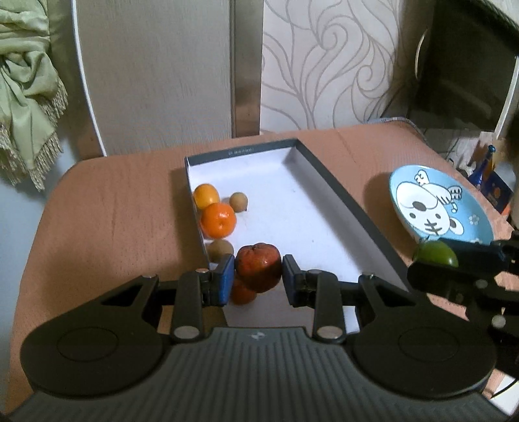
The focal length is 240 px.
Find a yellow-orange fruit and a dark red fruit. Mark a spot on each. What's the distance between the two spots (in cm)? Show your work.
Yellow-orange fruit: at (206, 195), depth ≈ 28.2 cm
Dark red fruit: at (259, 270), depth ≈ 14.4 cm
Difference in the image plane ≈ 7.9 cm
Depth difference = 28.2 − 14.4 = 13.8 cm
Distance = √(difference in the image plane² + depth difference²) = √(7.9² + 13.8²) = 15.9 cm
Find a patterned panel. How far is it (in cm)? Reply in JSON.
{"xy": [328, 62], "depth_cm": 49.4}
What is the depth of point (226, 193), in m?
0.32
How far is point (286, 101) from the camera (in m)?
0.54
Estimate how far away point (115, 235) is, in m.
0.26
